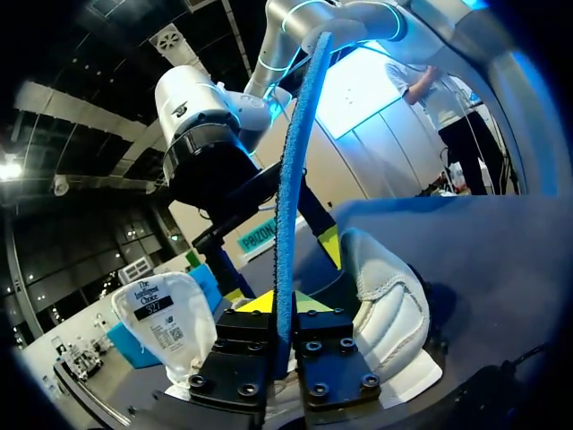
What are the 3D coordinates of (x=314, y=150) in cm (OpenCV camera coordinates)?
(31.7, -73.4, 192.9)

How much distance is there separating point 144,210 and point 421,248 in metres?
7.051

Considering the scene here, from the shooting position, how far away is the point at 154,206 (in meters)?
5.224

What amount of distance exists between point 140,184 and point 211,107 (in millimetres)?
5998

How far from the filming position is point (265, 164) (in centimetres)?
210.9

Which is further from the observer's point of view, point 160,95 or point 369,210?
point 369,210

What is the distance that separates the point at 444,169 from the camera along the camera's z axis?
1442mm

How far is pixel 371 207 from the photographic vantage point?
555mm

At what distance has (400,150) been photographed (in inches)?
74.62

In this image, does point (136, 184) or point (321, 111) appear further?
point (136, 184)

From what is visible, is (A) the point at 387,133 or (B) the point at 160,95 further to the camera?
(A) the point at 387,133

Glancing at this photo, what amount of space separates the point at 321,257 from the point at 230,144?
1.251 feet

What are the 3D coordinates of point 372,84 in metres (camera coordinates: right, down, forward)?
(0.814, -1.262, 1.306)

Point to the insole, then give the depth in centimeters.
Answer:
[291, 179], 7.1 centimeters

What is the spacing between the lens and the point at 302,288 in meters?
0.354

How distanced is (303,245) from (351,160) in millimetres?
1602

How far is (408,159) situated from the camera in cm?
191.3

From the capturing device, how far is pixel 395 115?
5.914 feet
